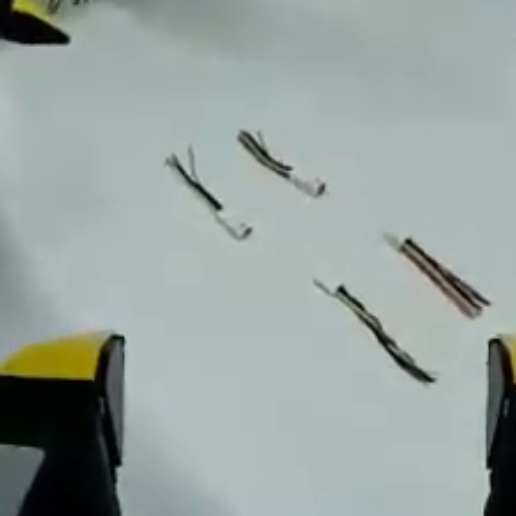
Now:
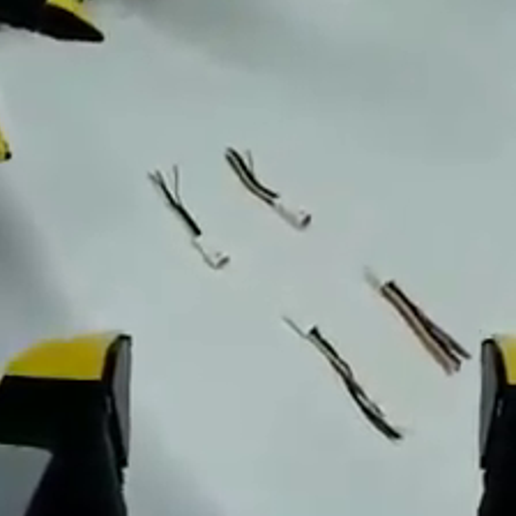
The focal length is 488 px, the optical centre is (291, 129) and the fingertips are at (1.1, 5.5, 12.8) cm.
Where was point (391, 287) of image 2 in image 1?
[409, 244]
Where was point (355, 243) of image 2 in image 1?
[371, 206]
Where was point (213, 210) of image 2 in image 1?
[232, 187]
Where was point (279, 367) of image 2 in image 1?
[307, 324]
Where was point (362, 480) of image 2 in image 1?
[400, 424]
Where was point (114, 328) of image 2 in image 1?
[117, 320]
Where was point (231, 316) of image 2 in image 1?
[256, 282]
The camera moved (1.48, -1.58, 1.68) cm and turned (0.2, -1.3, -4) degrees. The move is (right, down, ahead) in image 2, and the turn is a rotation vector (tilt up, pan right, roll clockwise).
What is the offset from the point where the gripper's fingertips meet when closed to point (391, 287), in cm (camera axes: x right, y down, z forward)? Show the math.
Same point in image 1: (409, 244)
Lens distortion: too large to triangulate
Depth ≈ 27.3 cm
Right of the camera ≈ 5.9 cm
Down from the camera ≈ 9.3 cm
From the fingertips = (right, down, depth) − fingertips = (5.9, 9.3, 27.3) − (1.1, 5.5, 12.8) = (4.8, 3.8, 14.5) cm
Between the fingers? no
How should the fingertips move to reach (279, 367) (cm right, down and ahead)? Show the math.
Same point in image 1: (307, 324)
Lens distortion: too large to triangulate
Depth ≈ 23.3 cm
Right of the camera ≈ -0.6 cm
Down from the camera ≈ 12.4 cm
From the fingertips = (right, down, depth) − fingertips = (-0.6, 12.4, 23.3) − (1.1, 5.5, 12.8) = (-1.7, 6.9, 10.5) cm
Between the fingers? no
